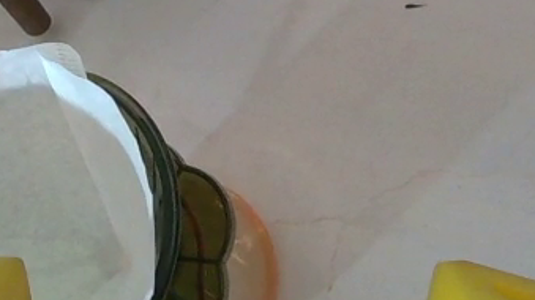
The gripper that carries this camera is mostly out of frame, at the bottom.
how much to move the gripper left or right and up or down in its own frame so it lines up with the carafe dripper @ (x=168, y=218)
left 1.6 centimeters, then down 4.3 centimeters
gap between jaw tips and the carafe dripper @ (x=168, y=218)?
8.0 centimeters
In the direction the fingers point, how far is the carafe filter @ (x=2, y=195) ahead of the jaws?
10.5 centimeters
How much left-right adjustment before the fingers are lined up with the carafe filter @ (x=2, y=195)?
left 7.9 centimeters
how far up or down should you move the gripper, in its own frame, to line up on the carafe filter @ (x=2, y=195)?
down 6.5 centimeters
